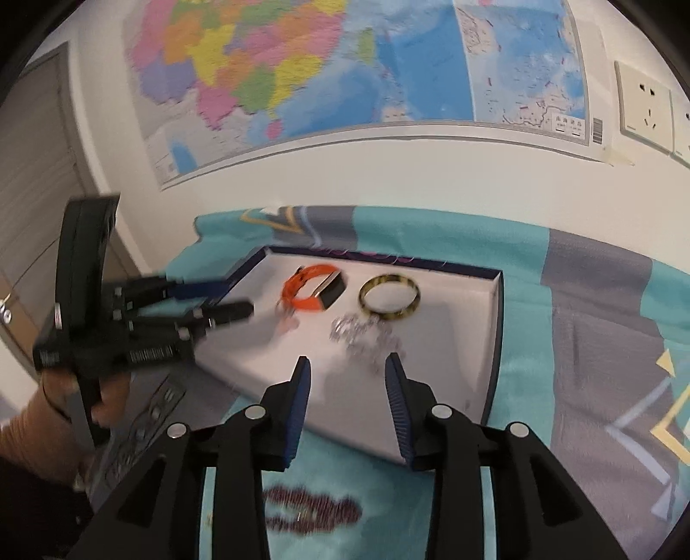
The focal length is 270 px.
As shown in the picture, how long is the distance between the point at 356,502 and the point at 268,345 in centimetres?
16.7

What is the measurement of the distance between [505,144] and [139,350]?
1.172 feet

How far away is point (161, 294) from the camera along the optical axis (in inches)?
7.48

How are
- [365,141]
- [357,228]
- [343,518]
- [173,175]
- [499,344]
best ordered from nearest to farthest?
[343,518] < [499,344] < [365,141] < [357,228] < [173,175]

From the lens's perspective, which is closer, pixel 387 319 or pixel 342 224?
pixel 387 319

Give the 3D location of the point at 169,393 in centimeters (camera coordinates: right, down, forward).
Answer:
(-19.0, 10.2, 22.4)

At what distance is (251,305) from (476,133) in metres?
0.280

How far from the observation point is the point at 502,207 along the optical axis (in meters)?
0.255

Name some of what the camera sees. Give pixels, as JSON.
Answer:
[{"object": "orange watch band", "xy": [310, 293]}, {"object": "dark red bead bracelet", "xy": [310, 508]}, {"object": "yellow-brown mottled bangle", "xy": [390, 297]}, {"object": "clear bead bracelet", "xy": [362, 334]}]

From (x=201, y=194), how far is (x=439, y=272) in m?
0.542

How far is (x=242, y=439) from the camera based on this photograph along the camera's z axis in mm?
61

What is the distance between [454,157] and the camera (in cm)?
24.9

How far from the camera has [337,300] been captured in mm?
275

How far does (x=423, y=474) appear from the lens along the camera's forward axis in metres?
0.136

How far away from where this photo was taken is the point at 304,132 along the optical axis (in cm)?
31.1

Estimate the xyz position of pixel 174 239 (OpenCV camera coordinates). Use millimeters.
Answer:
(-577, -197, 738)

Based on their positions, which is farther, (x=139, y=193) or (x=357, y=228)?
(x=139, y=193)

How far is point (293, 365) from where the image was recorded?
0.226 meters
